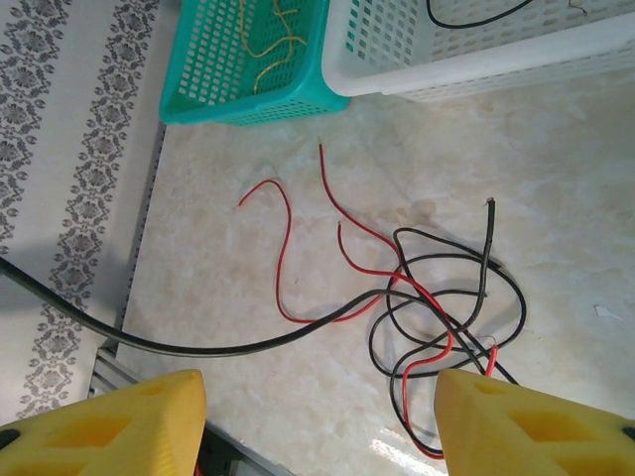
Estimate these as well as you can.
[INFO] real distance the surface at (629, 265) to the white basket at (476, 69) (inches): 6.5
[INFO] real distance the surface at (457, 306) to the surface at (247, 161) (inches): 13.5
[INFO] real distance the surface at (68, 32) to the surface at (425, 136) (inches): 24.9
